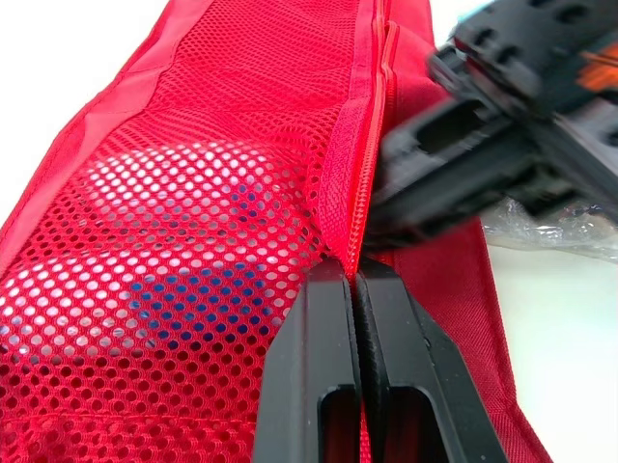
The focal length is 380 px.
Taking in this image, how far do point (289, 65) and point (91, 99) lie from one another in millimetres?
94

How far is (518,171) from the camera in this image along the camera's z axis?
105 mm

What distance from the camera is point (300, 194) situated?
4.54 inches

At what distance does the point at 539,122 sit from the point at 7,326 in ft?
0.492

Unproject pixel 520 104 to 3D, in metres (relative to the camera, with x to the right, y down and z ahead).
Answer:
(0.055, -0.033, 0.097)

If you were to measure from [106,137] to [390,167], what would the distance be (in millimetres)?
110

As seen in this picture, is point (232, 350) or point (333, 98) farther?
point (333, 98)

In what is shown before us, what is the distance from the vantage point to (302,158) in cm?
12.3

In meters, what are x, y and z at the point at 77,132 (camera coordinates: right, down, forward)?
(-0.096, -0.041, 0.155)

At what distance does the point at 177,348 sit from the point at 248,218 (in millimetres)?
40

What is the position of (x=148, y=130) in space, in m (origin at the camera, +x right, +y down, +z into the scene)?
(-0.061, -0.038, 0.143)

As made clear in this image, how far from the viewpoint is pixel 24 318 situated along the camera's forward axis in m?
0.101

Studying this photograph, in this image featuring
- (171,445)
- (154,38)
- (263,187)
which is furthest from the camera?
(154,38)

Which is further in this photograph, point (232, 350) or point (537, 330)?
point (537, 330)

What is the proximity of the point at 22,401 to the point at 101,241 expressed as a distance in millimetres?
45

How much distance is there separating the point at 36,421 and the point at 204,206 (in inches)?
2.67

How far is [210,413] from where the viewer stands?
91mm

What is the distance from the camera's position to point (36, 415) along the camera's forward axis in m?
0.091

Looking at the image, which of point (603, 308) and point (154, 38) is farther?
point (154, 38)

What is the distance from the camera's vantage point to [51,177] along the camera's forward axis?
13.7cm

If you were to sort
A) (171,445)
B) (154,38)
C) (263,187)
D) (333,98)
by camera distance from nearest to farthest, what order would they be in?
(171,445) → (263,187) → (333,98) → (154,38)

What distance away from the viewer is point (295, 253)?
0.106 metres

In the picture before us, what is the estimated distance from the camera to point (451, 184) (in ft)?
0.349
